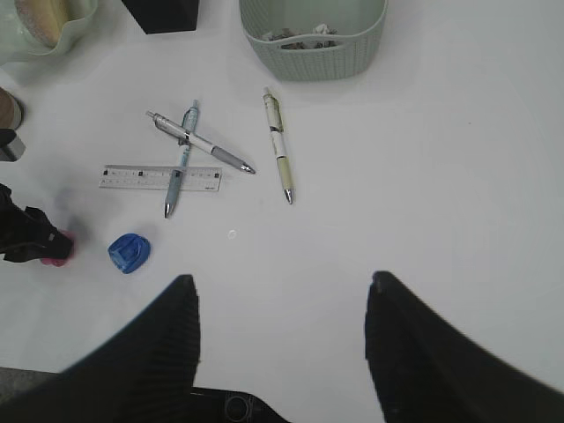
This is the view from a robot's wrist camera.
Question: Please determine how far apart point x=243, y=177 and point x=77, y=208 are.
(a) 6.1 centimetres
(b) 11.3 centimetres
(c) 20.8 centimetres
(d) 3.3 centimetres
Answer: c

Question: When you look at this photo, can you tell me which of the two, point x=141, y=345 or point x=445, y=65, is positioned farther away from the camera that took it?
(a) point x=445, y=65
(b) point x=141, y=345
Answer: a

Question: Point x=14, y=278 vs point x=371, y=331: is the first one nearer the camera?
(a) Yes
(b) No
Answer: b

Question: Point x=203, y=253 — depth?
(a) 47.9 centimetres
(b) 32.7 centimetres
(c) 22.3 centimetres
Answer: a

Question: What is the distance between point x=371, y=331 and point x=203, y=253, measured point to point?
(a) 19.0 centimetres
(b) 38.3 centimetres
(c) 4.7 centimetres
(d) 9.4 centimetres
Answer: b

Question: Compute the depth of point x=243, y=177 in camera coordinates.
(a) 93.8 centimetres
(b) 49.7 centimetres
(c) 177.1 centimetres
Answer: b

